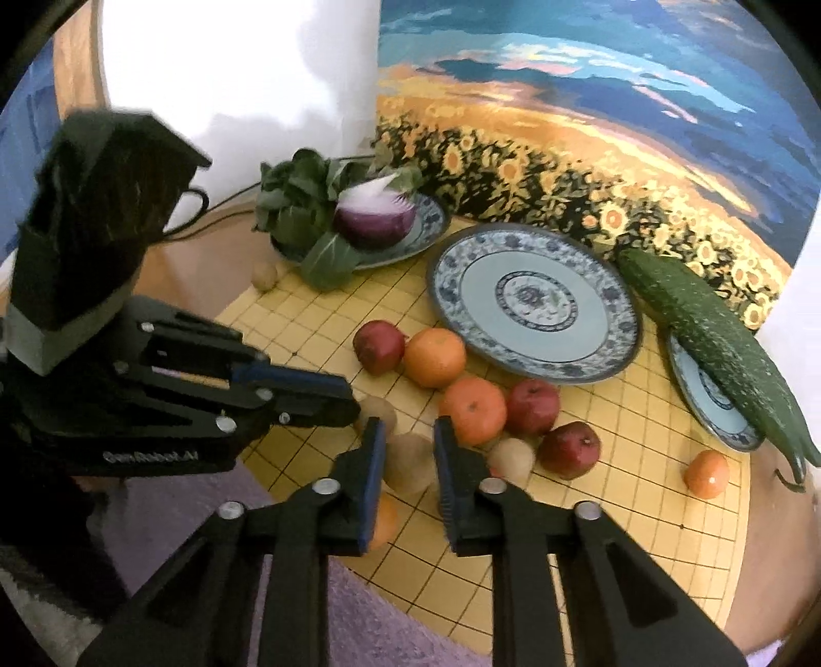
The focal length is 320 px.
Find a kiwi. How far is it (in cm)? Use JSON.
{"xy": [409, 454], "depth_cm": 11.2}
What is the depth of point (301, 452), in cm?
16.0
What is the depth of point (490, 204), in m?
0.299
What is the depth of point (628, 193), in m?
0.211
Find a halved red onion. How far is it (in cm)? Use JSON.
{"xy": [374, 216], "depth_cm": 21.8}
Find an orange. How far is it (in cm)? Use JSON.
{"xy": [474, 404], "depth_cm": 14.7}
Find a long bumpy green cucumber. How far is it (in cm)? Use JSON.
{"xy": [677, 283], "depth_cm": 17.7}
